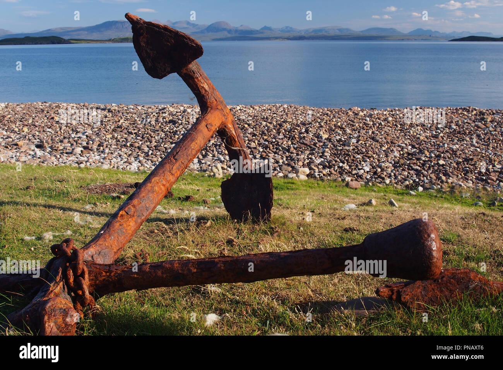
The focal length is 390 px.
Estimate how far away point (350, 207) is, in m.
6.139
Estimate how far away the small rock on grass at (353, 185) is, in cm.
851.6
